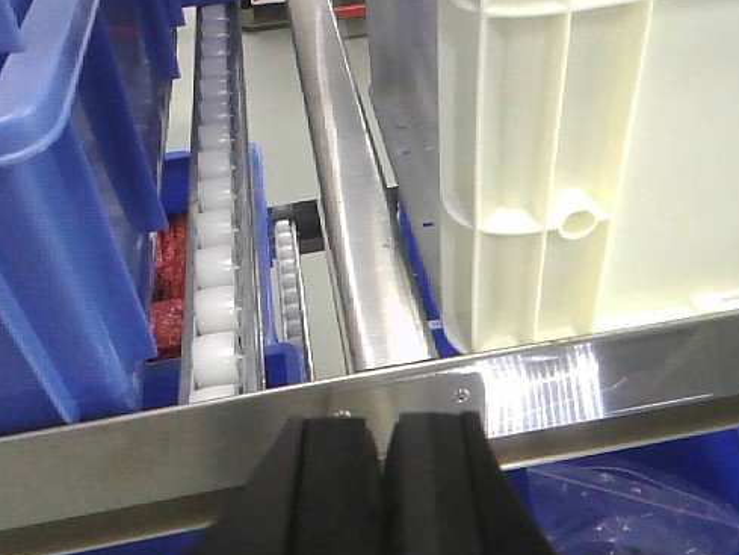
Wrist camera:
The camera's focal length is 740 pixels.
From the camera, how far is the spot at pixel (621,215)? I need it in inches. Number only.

12.0

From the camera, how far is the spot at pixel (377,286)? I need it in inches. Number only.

14.5

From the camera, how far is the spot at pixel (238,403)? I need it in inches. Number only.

12.8

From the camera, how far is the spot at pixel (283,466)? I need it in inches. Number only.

3.8

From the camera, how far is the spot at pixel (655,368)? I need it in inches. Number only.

13.7

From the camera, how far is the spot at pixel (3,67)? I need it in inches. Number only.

9.8

